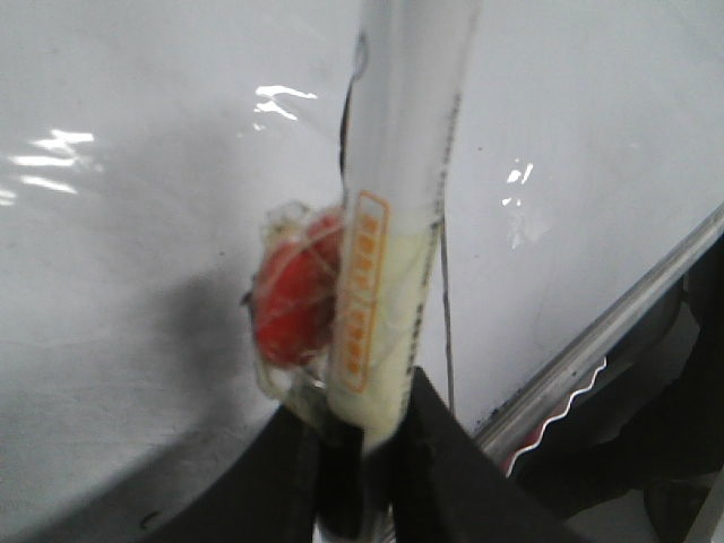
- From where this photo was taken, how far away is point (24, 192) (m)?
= 0.098
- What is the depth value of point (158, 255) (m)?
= 0.117
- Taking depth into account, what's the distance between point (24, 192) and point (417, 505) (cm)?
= 8.3
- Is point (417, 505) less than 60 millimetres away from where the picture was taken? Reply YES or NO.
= NO
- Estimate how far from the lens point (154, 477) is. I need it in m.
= 0.126
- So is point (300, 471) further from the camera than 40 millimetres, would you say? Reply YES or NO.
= YES
